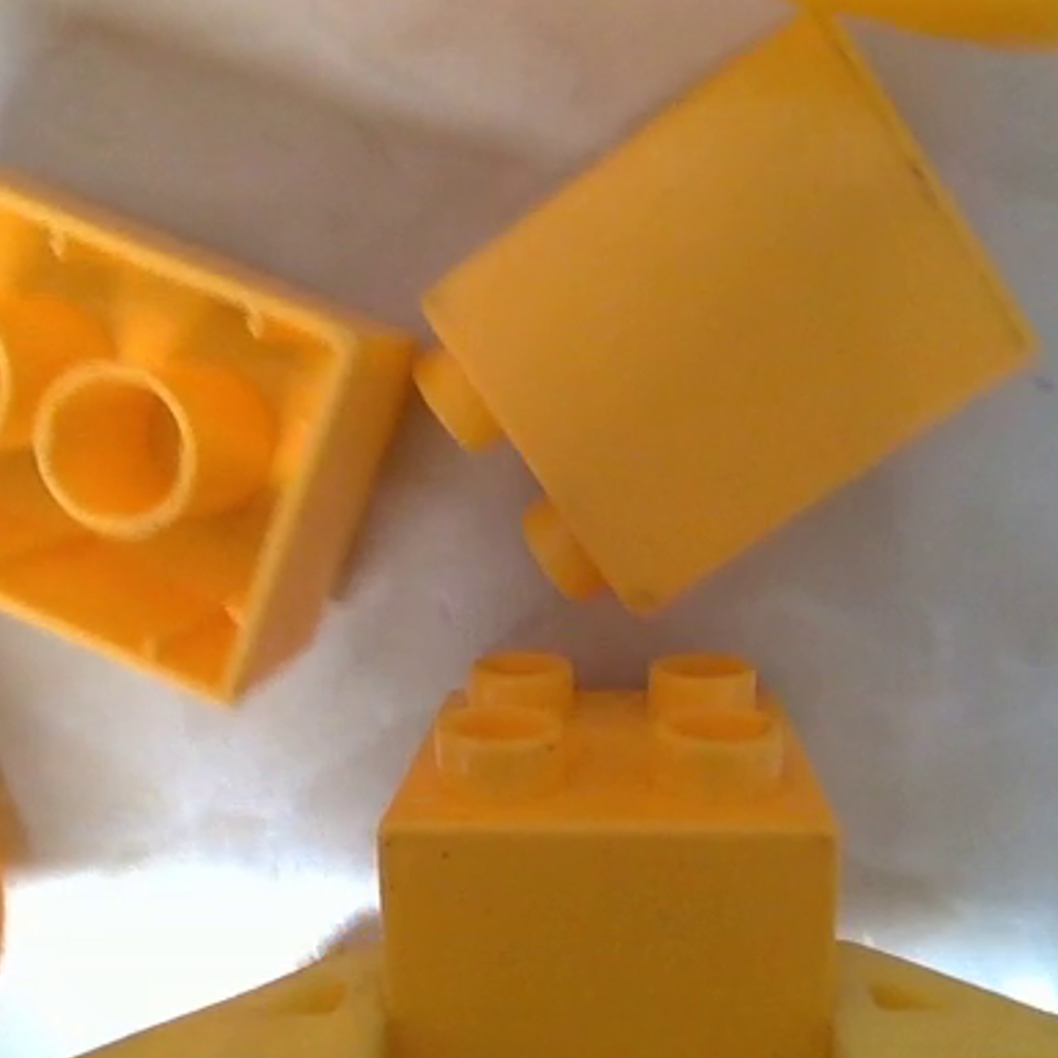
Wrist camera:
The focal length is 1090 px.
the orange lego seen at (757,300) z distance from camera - 83 millimetres.
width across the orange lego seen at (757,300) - 37 millimetres.
